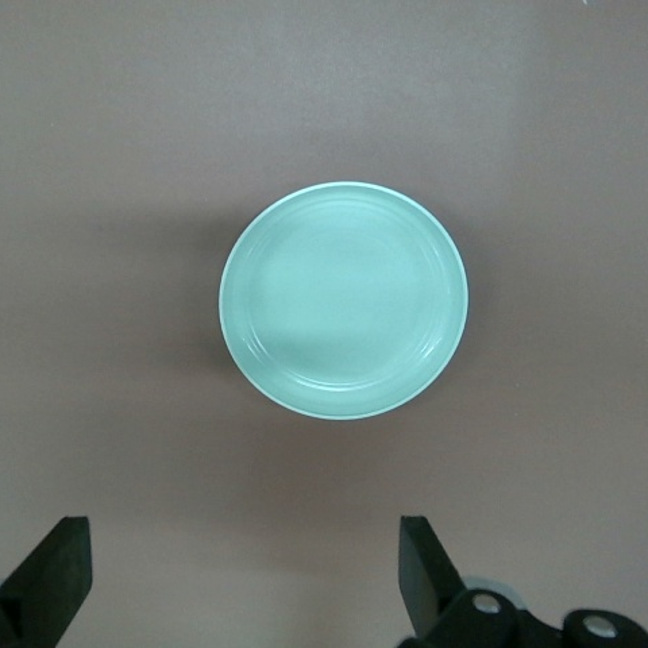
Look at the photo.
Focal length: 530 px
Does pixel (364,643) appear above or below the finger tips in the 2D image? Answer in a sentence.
Pixel (364,643) appears below the finger tips in the 2D image.
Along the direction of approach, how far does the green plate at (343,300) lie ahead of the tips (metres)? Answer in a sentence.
Looking down the gripper's axis, the fingertips are behind the green plate at (343,300) by 0.280 metres.
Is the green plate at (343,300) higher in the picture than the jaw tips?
Yes.
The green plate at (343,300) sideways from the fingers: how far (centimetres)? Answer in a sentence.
The arm's lateral step to align the jaws with the green plate at (343,300) is 6.3 centimetres to the right.
